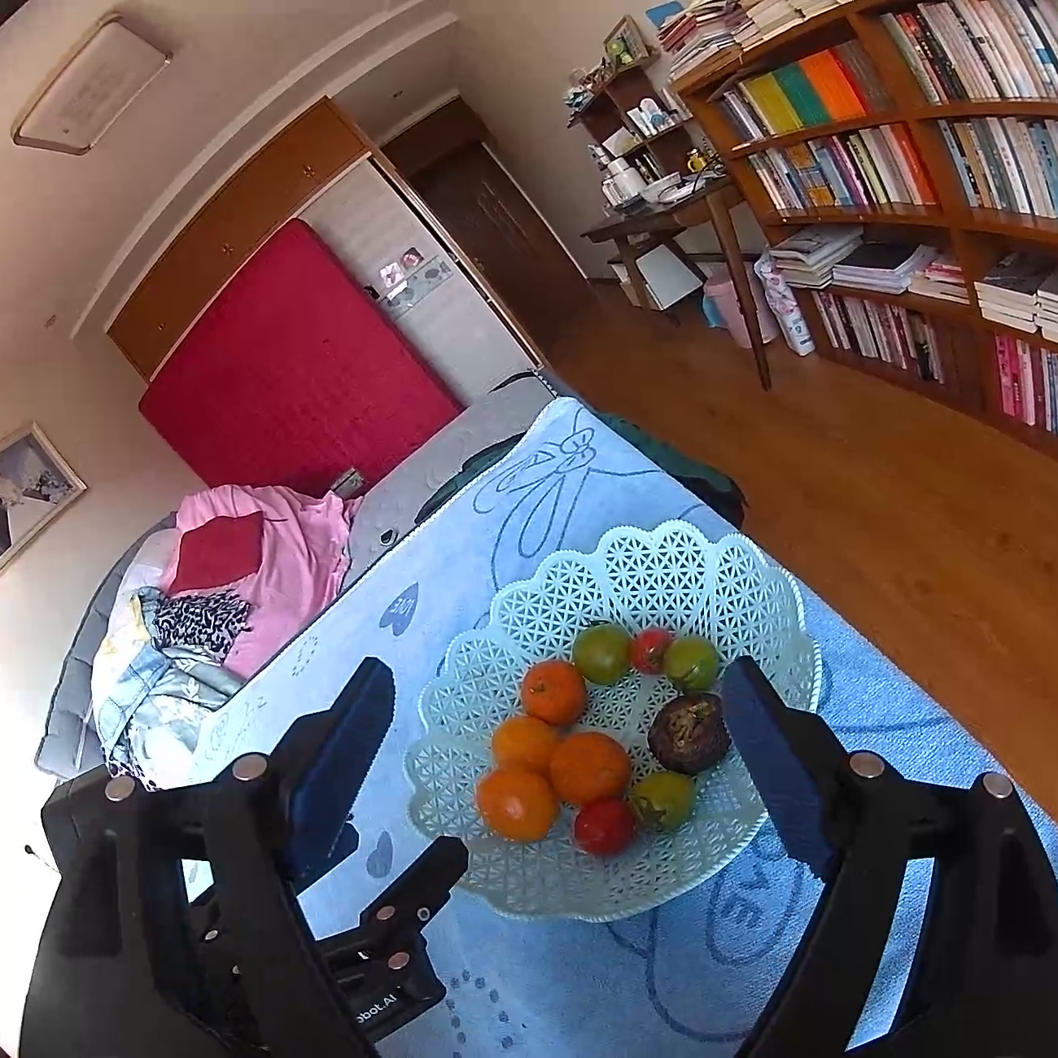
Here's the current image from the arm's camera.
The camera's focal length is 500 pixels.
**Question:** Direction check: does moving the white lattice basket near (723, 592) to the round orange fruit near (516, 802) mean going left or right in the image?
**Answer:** left

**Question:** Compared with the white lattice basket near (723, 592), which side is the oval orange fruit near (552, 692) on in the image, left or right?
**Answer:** left

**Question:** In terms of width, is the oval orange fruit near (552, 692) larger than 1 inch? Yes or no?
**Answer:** yes

